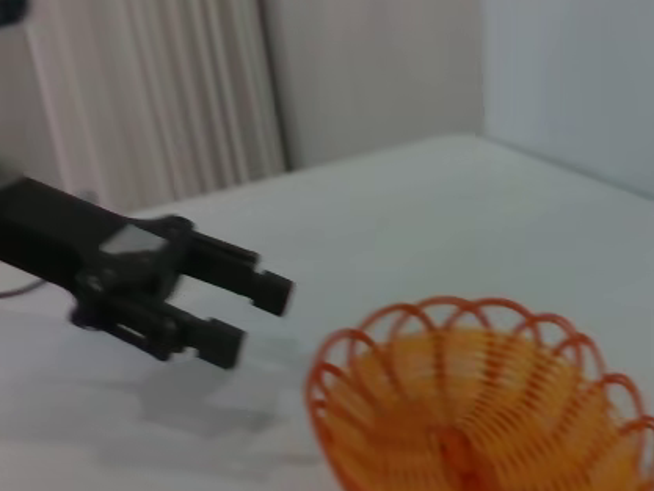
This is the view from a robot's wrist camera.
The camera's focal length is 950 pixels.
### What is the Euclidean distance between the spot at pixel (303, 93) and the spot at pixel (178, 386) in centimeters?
About 119.9 centimeters.

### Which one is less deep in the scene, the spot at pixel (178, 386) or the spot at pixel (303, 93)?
The spot at pixel (178, 386).

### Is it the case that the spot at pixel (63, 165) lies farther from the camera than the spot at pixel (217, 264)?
Yep.

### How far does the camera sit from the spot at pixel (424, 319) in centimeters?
About 45.4 centimeters.

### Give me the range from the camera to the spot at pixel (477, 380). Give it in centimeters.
About 44.1 centimeters.

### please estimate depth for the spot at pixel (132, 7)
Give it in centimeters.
About 166.5 centimeters.

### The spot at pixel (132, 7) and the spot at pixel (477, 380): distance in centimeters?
About 136.9 centimeters.

